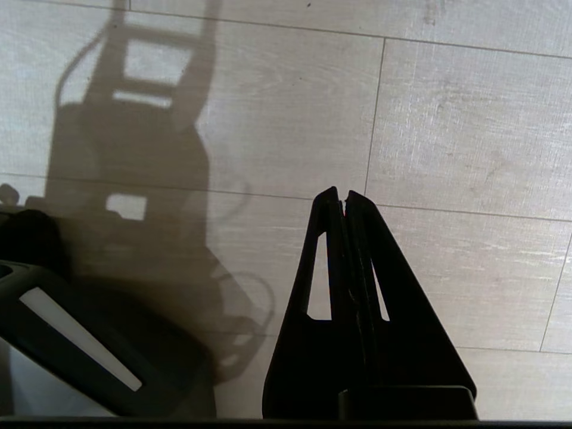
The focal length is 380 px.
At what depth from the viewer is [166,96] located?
18.40 inches

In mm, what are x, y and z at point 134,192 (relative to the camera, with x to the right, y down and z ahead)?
(-190, -28, 499)

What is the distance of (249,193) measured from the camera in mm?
494

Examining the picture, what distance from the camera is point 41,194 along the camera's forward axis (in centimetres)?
50.3

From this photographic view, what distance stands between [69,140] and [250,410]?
449 millimetres

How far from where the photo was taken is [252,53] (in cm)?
45.1

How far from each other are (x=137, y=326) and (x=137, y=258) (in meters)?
0.087

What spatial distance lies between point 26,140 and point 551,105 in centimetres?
64.5

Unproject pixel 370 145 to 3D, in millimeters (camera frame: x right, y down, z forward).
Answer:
(106, -86, 473)

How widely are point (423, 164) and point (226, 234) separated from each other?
269mm

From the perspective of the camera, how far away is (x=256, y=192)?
19.44 inches

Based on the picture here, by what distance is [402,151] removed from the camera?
474 mm

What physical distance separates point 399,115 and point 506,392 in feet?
1.485

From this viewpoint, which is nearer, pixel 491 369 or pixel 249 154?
pixel 249 154

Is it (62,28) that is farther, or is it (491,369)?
(491,369)

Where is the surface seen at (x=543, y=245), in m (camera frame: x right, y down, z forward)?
(0.352, 0.043, 0.501)

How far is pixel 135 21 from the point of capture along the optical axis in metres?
0.447

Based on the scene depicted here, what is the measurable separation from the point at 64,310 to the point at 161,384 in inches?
4.23

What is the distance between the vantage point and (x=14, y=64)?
0.464 metres

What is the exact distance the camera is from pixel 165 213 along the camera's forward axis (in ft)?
1.655

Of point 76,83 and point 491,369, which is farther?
point 491,369
